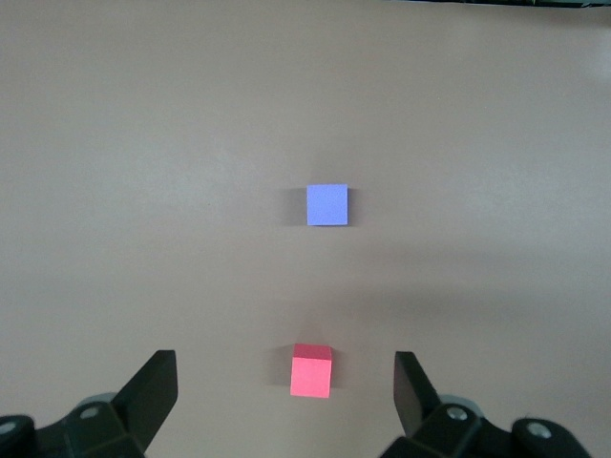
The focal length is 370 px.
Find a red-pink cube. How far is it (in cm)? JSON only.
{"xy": [310, 372], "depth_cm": 57.0}
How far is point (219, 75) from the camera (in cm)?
60.2
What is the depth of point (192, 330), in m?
0.628
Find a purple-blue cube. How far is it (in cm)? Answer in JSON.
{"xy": [327, 199], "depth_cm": 55.4}
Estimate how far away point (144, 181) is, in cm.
61.3
